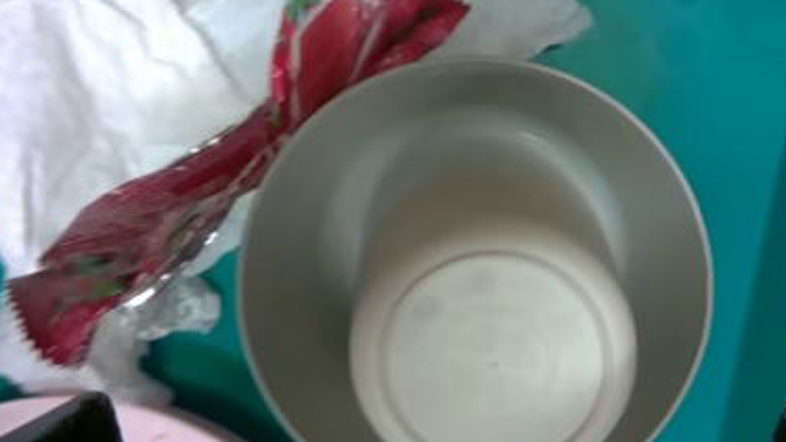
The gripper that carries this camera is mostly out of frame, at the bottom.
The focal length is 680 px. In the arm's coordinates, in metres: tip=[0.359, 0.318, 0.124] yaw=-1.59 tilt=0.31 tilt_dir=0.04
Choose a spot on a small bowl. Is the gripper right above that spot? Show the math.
Small bowl: pixel (474, 174)
Where the gripper would land: (446, 336)
Error right in the image ≈ 0.006 m
Error up in the image ≈ 0.027 m
Image right, in the arm's axes = (cos(yaw), sin(yaw)) = (cos(-1.59), sin(-1.59)) = (-0.019, -1.000)
Image up, in the arm's axes = (-sin(yaw), cos(yaw)) = (1.000, -0.019)
Move = error right * image right + error up * image up = 0.006 * (-0.019, -1.000) + 0.027 * (1.000, -0.019) = (0.027, -0.007) m
Target = tip + move = (0.359, 0.318) + (0.027, -0.007) = (0.386, 0.311) m
Distance to move = sqrt(0.027^2 + (-0.007)^2) = 0.028 m
Lined up (within 0.02 m)? 0.028 >= 0.02, so no
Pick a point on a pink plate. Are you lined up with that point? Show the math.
Pink plate: pixel (170, 440)
Where the gripper would land: (446, 336)
Error right in the image ≈ -0.093 m
Error up in the image ≈ -0.068 m
Image right, in the arm's axes = (cos(yaw), sin(yaw)) = (cos(-1.59), sin(-1.59)) = (-0.019, -1.000)
Image up, in the arm's axes = (-sin(yaw), cos(yaw)) = (1.000, -0.019)
Move = error right * image right + error up * image up = -0.093 * (-0.019, -1.000) + (-0.068) * (1.000, -0.019) = (-0.066, 0.094) m
Target = tip + move = (0.359, 0.318) + (-0.066, 0.094) = (0.293, 0.412) m
Distance to move = sqrt((-0.066)^2 + 0.094^2) = 0.115 m
Lined up (within 0.02 m)? 0.115 >= 0.02, so no
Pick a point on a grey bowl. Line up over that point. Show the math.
Grey bowl: pixel (357, 145)
Where the gripper would land: (446, 336)
Error right in the image ≈ -0.026 m
Error up in the image ≈ 0.034 m
Image right, in the arm's axes = (cos(yaw), sin(yaw)) = (cos(-1.59), sin(-1.59)) = (-0.019, -1.000)
Image up, in the arm's axes = (-sin(yaw), cos(yaw)) = (1.000, -0.019)
Move = error right * image right + error up * image up = -0.026 * (-0.019, -1.000) + 0.034 * (1.000, -0.019) = (0.034, 0.025) m
Target = tip + move = (0.359, 0.318) + (0.034, 0.025) = (0.393, 0.343) m
Distance to move = sqrt(0.034^2 + 0.025^2) = 0.042 m
Lined up already (within 0.02 m)? 0.042 >= 0.02, so no
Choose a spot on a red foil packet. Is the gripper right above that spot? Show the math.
Red foil packet: pixel (372, 17)
Where the gripper would land: (446, 336)
Error right in the image ≈ -0.023 m
Error up in the image ≈ 0.069 m
Image right, in the arm's axes = (cos(yaw), sin(yaw)) = (cos(-1.59), sin(-1.59)) = (-0.019, -1.000)
Image up, in the arm's axes = (-sin(yaw), cos(yaw)) = (1.000, -0.019)
Move = error right * image right + error up * image up = -0.023 * (-0.019, -1.000) + 0.069 * (1.000, -0.019) = (0.069, 0.022) m
Target = tip + move = (0.359, 0.318) + (0.069, 0.022) = (0.428, 0.340) m
Distance to move = sqrt(0.069^2 + 0.022^2) = 0.072 m
Lined up (within 0.02 m)? 0.072 >= 0.02, so no
